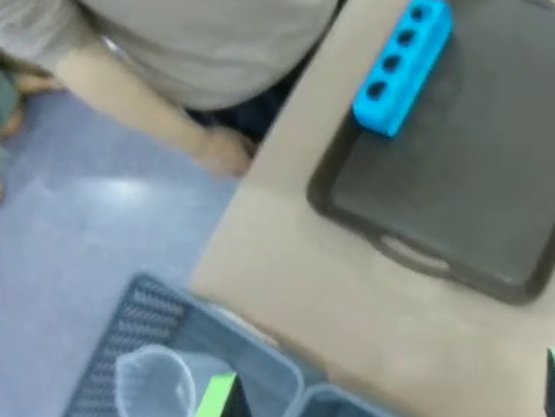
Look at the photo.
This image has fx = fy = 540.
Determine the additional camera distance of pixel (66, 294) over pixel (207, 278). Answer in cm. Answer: 122.4 centimeters
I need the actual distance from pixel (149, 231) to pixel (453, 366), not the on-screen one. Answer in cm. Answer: 144.3 centimeters
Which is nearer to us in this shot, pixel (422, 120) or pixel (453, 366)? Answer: pixel (453, 366)
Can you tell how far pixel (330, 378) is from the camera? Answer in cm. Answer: 57.9 centimeters
